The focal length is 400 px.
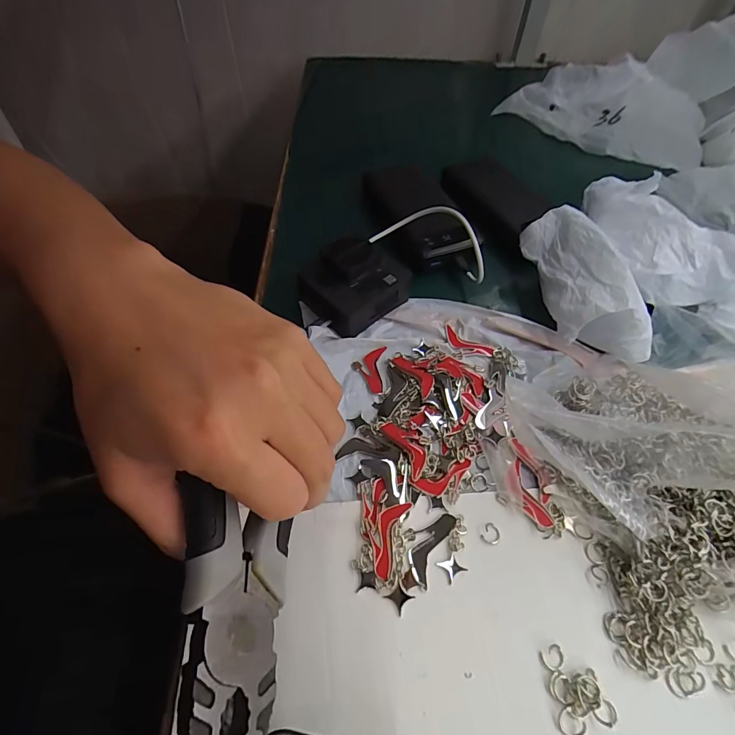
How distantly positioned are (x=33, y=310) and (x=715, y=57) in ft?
2.601

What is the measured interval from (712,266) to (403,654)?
1.221ft

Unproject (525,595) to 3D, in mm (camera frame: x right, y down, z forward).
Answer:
(93, 135, 237)

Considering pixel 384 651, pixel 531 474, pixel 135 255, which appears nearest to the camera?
pixel 135 255

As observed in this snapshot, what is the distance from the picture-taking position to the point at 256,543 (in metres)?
0.154

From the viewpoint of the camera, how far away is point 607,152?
0.509 metres

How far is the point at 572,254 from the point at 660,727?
309 millimetres

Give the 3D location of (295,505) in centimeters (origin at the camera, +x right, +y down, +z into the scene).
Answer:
(-2.7, 5.1, 15.0)

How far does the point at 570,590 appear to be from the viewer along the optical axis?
9.43 inches

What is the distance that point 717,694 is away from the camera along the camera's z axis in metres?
0.211

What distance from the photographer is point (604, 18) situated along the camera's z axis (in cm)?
66.3

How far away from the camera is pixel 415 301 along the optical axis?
0.373 meters

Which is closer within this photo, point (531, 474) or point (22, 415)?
point (531, 474)

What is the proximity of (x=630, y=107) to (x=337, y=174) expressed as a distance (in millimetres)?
482

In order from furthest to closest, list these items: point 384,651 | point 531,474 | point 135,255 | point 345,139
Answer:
point 345,139 → point 531,474 → point 384,651 → point 135,255

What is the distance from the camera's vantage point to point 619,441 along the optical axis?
0.266 m

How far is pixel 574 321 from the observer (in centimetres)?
30.1

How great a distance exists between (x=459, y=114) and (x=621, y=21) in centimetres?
29.4

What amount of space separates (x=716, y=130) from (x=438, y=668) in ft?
2.277

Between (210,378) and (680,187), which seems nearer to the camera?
(210,378)

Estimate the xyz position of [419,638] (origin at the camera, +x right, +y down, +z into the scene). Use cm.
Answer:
(2.9, 15.2, 22.5)

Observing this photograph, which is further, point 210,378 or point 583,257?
point 583,257

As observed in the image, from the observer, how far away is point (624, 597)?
0.769ft
